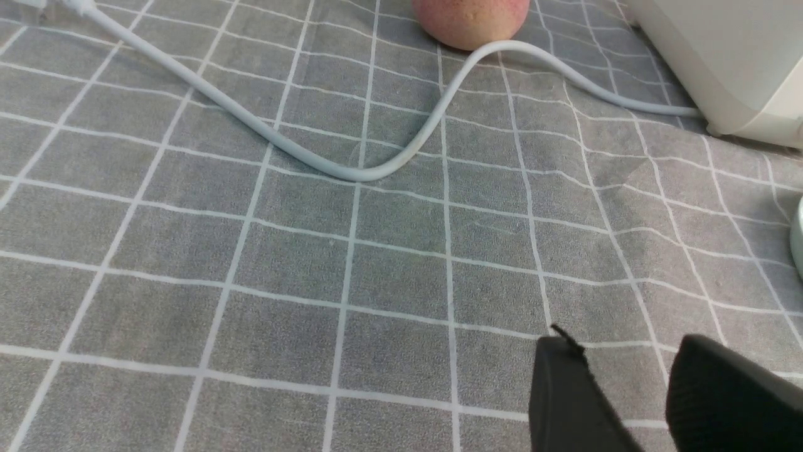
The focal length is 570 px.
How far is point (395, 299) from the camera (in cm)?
25.8
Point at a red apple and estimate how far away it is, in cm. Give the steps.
Pixel: (467, 24)
Edge pixels: (421, 25), (521, 25)
Size in the image = 521 - 421 = 100 px
Real size: about 7.0 cm
Depth = focal length * real size / size in the image = 570 * 7.0 / 100 = 39.9 cm
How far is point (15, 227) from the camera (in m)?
0.234
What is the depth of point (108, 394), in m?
0.200
